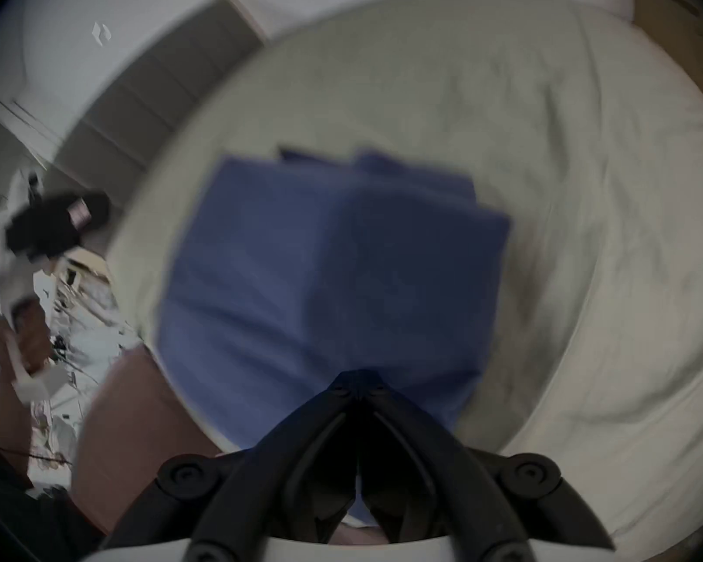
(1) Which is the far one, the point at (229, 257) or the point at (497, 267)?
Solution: point at (229, 257)
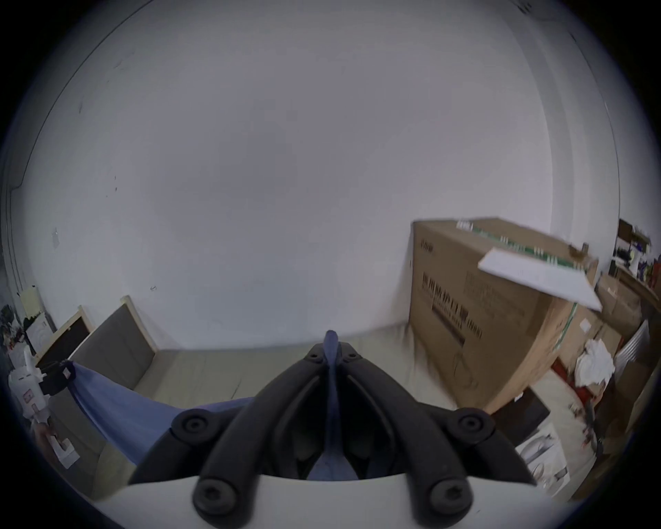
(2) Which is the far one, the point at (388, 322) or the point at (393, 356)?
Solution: point at (388, 322)
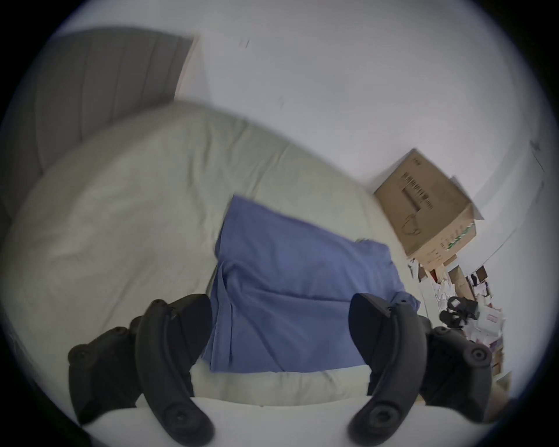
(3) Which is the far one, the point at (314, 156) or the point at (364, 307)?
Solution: point at (314, 156)
